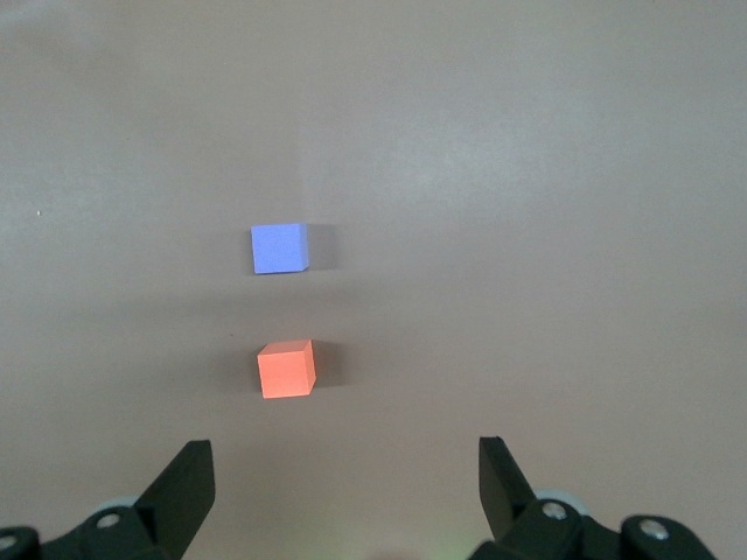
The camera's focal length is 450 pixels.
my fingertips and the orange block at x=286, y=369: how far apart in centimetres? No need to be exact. 45
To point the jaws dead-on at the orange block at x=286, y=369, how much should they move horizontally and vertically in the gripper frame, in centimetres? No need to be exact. left 10; down 11
